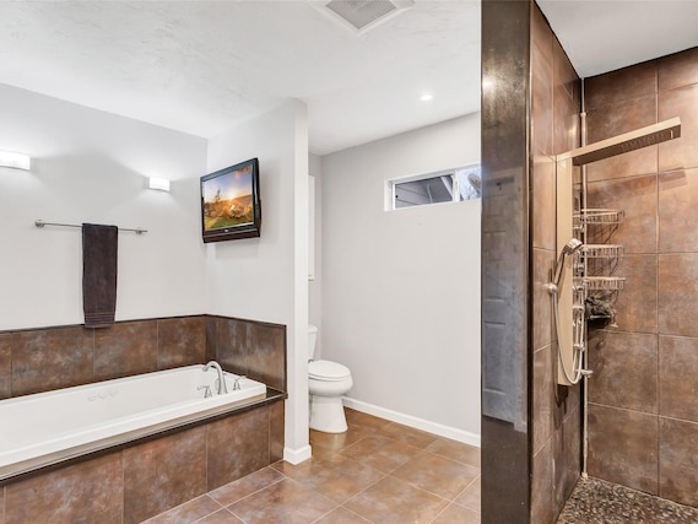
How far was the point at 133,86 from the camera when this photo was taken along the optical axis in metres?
2.60

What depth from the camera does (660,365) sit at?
191cm

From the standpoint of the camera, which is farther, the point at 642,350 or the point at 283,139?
the point at 283,139

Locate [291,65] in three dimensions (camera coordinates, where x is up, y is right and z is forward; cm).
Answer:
(116, -34, 234)

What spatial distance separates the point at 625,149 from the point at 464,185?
58.0 inches

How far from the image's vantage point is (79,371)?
2.83 metres

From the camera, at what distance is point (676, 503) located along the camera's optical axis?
1825 mm

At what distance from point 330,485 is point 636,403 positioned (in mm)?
1737

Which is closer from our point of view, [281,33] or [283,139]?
[281,33]

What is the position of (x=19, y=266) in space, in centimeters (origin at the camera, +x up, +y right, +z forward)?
(-3, -221, 260)

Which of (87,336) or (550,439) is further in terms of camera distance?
(87,336)

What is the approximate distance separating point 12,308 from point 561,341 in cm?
323

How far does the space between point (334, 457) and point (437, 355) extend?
1.12 metres

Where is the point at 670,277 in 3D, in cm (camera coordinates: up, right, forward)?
(-7, 150, 189)

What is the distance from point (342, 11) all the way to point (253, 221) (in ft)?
5.28

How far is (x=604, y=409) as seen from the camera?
2054 mm

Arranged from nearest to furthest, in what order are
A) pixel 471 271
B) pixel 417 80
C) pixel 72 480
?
pixel 72 480, pixel 417 80, pixel 471 271

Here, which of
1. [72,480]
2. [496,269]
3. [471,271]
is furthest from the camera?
[471,271]

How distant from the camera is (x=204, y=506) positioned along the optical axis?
7.41ft

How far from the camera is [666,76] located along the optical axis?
1.93m

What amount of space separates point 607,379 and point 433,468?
1.25 m

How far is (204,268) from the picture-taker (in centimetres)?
363

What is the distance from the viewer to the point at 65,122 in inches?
111
